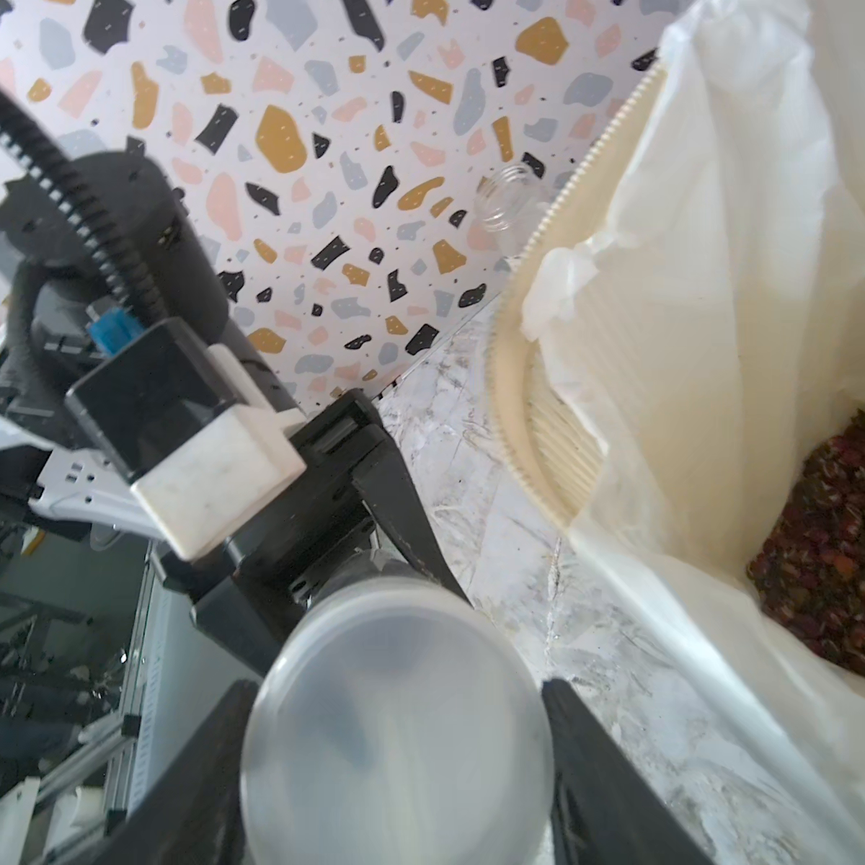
Prompt: For alignment with the ribbed cream bin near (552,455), what lateral step should the arm take?
A) 4 centimetres to the right
B) 4 centimetres to the left
Response: A) 4 centimetres to the right

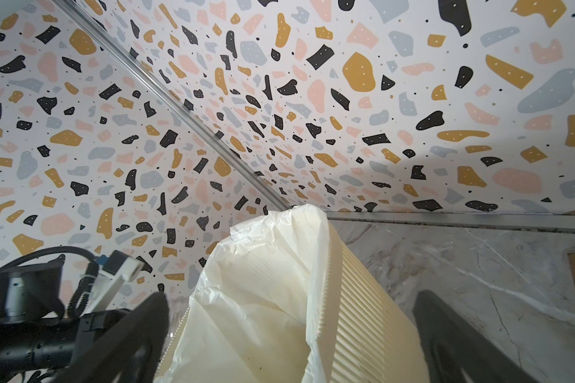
Prompt: For alignment with the ribbed cream bin near (368,337), what lateral step should the arm take?
A) 7 centimetres to the left
B) 7 centimetres to the right
Response: B) 7 centimetres to the right

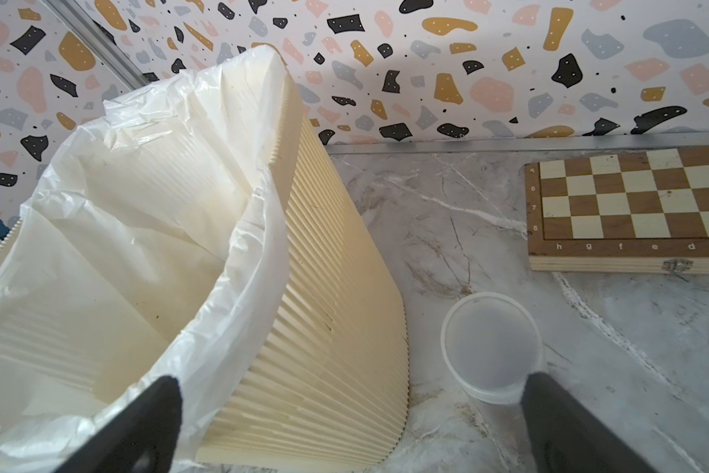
Prompt: For alignment with the white bag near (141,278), what lateral step should the arm take?
A) 20 centimetres to the left
B) 20 centimetres to the right
Response: A) 20 centimetres to the left

